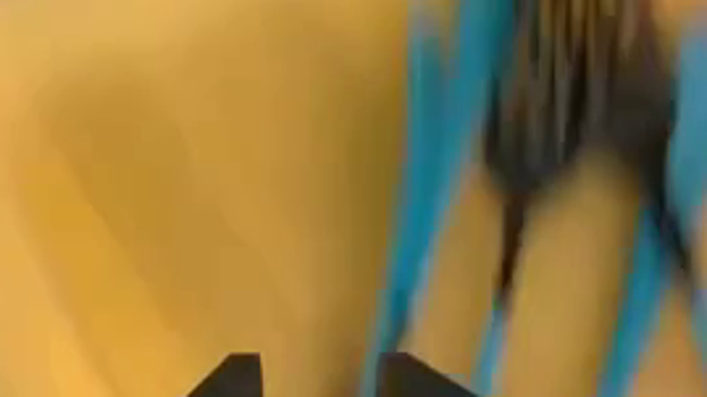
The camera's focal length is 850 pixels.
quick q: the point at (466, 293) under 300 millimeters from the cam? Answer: Yes
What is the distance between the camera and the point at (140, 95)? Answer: Roughly 193 millimeters
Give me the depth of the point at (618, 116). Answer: Roughly 194 millimeters
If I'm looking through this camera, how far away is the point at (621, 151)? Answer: Roughly 194 millimeters
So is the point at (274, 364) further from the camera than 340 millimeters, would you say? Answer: No
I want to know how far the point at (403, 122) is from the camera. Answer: Roughly 194 millimeters
